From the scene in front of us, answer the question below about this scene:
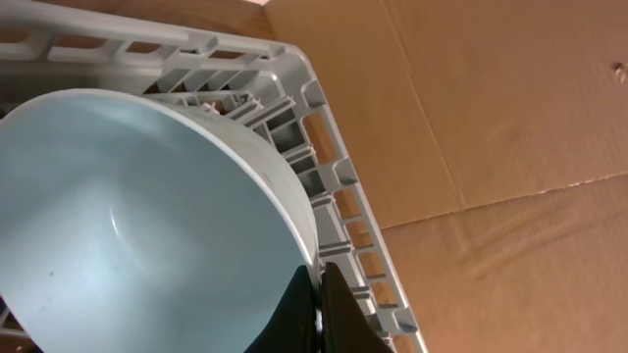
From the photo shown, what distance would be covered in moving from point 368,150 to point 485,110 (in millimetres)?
165

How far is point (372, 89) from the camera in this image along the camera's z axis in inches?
18.05

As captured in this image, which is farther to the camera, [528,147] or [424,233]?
[424,233]

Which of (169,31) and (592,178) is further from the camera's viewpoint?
(592,178)

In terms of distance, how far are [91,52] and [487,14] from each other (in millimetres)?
399

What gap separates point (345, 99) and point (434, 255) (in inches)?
10.74

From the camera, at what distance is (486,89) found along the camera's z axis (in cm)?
39.0

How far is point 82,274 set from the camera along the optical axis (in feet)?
0.43

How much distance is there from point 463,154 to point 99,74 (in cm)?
40.8

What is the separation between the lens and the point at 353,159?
19.77 inches

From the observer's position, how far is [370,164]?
492mm

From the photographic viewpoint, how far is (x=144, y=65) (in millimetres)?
233

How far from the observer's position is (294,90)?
367 millimetres

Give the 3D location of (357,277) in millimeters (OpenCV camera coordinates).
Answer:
(55, 121, 379)

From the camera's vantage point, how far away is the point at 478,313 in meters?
0.47

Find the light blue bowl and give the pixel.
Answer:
(147, 216)

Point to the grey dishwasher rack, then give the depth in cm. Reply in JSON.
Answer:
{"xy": [338, 176], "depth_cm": 36.7}

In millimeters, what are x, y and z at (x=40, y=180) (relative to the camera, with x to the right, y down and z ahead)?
(-101, 2, 117)

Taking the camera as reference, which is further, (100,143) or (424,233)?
(424,233)
